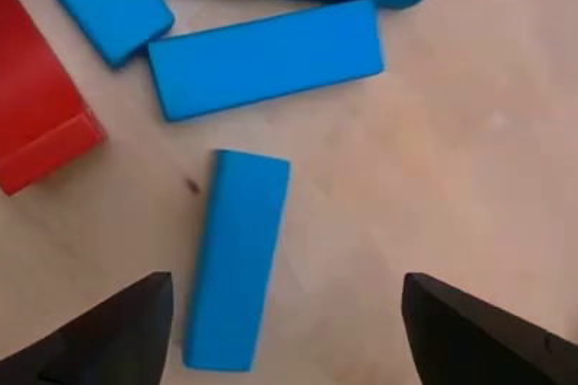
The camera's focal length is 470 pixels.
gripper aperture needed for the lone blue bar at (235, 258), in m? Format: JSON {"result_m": 0.026}
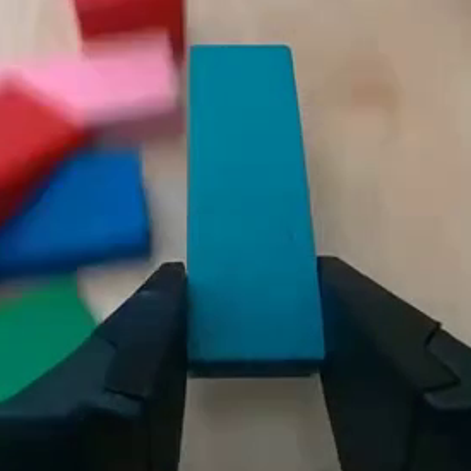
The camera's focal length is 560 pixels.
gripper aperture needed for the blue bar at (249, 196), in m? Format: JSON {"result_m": 0.023}
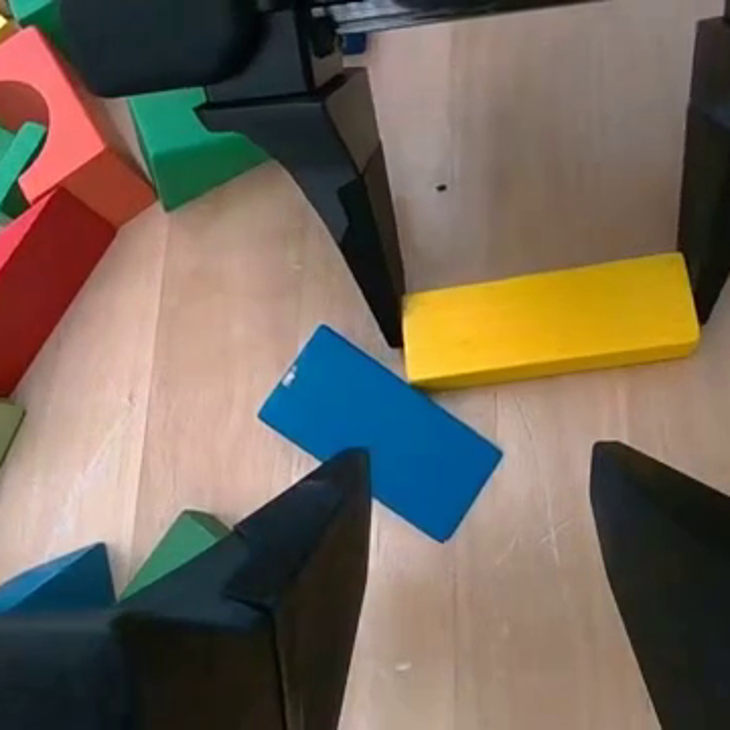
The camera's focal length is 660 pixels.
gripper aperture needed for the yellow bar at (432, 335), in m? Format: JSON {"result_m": 0.027}
